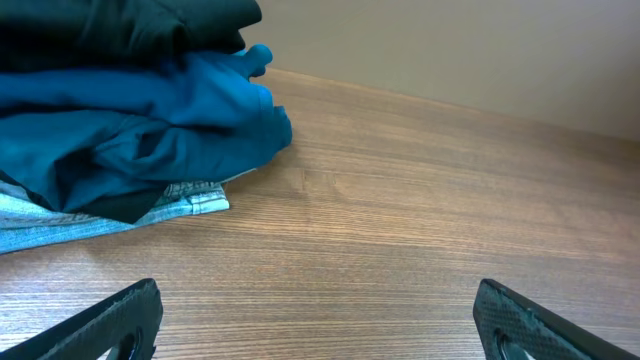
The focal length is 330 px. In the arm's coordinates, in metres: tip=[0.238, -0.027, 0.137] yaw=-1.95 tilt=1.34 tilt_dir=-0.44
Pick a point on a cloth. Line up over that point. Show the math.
Cloth: pixel (61, 33)
Going straight down, the gripper lands: below the picture
Error right in the picture ~ -0.158 m
Error up in the picture ~ 0.152 m
Picture right, in the arm's axes = (cos(yaw), sin(yaw)) = (cos(-1.95), sin(-1.95)) = (-0.370, -0.929)
Picture up, in the arm's axes = (-sin(yaw), cos(yaw)) = (0.929, -0.370)
Move = error right * picture right + error up * picture up = -0.158 * (-0.370, -0.929) + 0.152 * (0.929, -0.370) = (0.200, 0.091) m
Goal = tip + move = (0.238, -0.027) + (0.200, 0.091) = (0.438, 0.064) m
Distance to move = sqrt(0.200**2 + 0.091**2) = 0.220 m
Lined up before moving (within 0.02 m)? 0.220 >= 0.02, so no
